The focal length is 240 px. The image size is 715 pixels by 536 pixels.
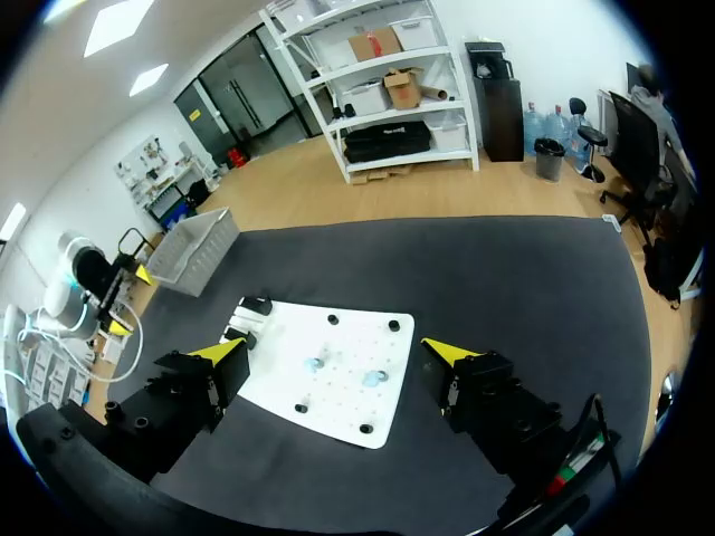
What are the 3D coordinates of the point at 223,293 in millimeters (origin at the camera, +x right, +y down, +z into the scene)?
(-246, 68, 448)

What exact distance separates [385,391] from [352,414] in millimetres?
44

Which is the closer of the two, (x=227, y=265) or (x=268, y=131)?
(x=227, y=265)

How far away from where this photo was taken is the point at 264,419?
0.243 metres

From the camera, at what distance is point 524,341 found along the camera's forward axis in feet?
0.624

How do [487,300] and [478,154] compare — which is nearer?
[487,300]

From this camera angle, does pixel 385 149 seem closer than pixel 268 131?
Yes

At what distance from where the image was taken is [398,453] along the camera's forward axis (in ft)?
0.562

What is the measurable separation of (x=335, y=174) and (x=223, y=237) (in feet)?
6.339

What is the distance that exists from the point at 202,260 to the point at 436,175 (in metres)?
1.739

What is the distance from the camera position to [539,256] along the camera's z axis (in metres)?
0.240

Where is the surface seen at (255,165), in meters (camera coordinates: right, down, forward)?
(-1.553, -1.700, 3.800)

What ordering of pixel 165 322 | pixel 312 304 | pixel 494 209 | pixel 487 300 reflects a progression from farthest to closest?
pixel 494 209 → pixel 165 322 → pixel 312 304 → pixel 487 300

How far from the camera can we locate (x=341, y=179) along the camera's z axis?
217.7 centimetres

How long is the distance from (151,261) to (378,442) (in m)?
0.780

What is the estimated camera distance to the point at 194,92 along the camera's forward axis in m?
3.055

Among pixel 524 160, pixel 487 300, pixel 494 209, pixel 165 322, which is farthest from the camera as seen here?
pixel 524 160

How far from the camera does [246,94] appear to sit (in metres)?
3.045

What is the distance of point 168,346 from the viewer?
40.7cm

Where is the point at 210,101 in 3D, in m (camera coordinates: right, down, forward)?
(-2.490, -3.028, 3.201)

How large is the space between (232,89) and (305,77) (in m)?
1.580

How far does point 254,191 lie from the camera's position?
2.886 metres

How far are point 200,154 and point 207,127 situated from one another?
60.9 cm
